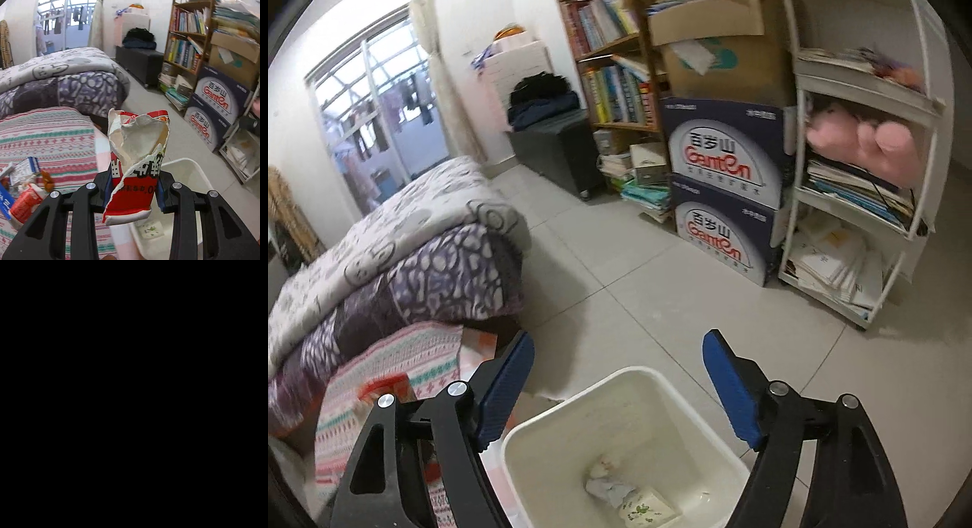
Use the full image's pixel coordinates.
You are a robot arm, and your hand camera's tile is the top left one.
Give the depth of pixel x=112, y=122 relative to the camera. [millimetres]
That's 98 millimetres.
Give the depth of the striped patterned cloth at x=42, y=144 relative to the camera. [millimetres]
That's 300 millimetres.
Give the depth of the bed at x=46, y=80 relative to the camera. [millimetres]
That's 454 millimetres.
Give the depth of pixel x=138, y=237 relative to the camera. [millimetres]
That's 164 millimetres.
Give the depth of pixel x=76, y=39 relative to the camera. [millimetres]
That's 1801 millimetres.
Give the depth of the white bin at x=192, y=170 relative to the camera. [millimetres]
That's 308 millimetres.
